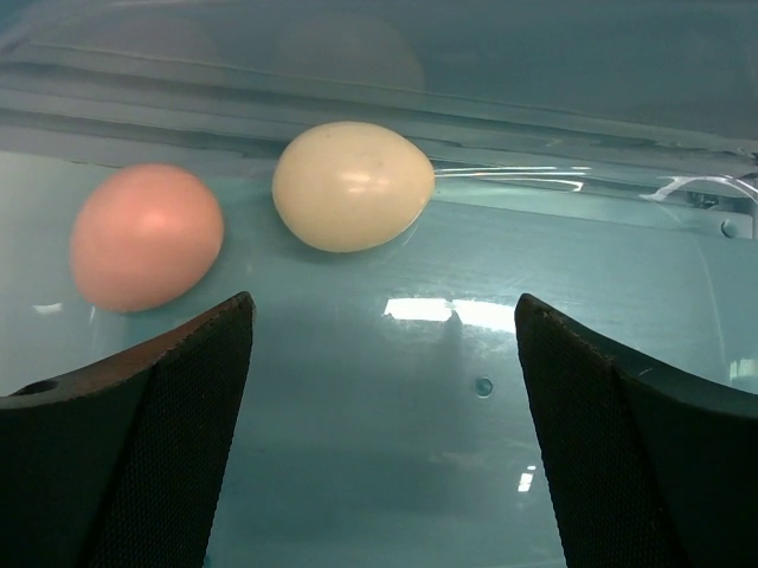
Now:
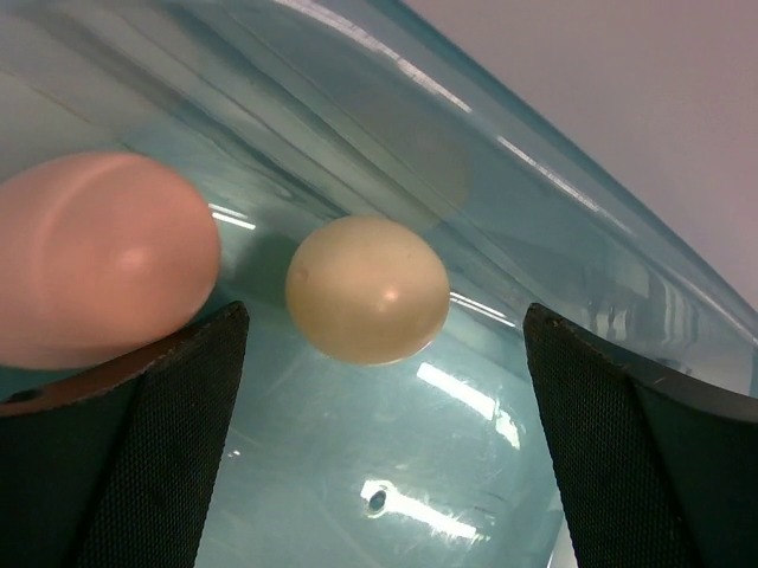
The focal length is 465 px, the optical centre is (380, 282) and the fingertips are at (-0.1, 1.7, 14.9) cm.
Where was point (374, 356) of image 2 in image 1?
[369, 241]
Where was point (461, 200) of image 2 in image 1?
[420, 81]
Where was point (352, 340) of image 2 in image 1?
[340, 233]
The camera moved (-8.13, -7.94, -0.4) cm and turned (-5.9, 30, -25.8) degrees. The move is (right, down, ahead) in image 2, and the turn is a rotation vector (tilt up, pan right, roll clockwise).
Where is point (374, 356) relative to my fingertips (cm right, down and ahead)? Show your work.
Same point in image 1: (369, 241)
Lens distortion: small
Corrected for the turn = (369, 241) rotated by (5.9, -30, 25.8) degrees = (141, 120)
Parallax in y = 120 - 356 = -236 px
Pixels from centre = 120 - 282 = -162 px
Depth = (focal length * move down - pixels from centre * move ahead) / parallax = (465 * (-7.94) - (-162) * (-0.4)) / (-236) = (-3692.1 - 64.8) / (-236) = -3756.9 / (-236) = 15.9 cm
Right of the camera = (x - centre x) * depth / focal length = (374 - 380) * 15.9 / 465 = -0.2 cm
Down from the camera = (y - centre y) * depth / focal length = (356 - 282) * 15.9 / 465 = 2.5 cm
Offset = (right, down, depth) - fingertips = (-0.2, 2.5, 15.9) - (-0.1, 1.7, 14.9) = (-0.1, 0.8, 1.0) cm
Would closing now pinch that exact spot? maybe
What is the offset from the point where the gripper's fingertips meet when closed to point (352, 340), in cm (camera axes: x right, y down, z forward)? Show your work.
Same point in image 1: (340, 233)
Lens distortion: small
Corrected for the turn = (340, 233) rotated by (5.9, -30, 25.8) degrees = (109, 92)
Parallax in y = 92 - 340 = -248 px
Pixels from centre = 92 - 282 = -190 px
Depth = (focal length * move down - pixels from centre * move ahead) / parallax = (465 * (-7.94) - (-190) * (-0.4)) / (-248) = (-3692.1 - 76) / (-248) = -3768.1 / (-248) = 15.2 cm
Right of the camera = (x - centre x) * depth / focal length = (352 - 380) * 15.2 / 465 = -0.9 cm
Down from the camera = (y - centre y) * depth / focal length = (340 - 282) * 15.2 / 465 = 1.9 cm
Offset = (right, down, depth) - fingertips = (-0.9, 1.9, 15.2) - (-0.1, 1.7, 14.9) = (-0.8, 0.2, 0.3) cm
Would closing now pinch that exact spot? yes
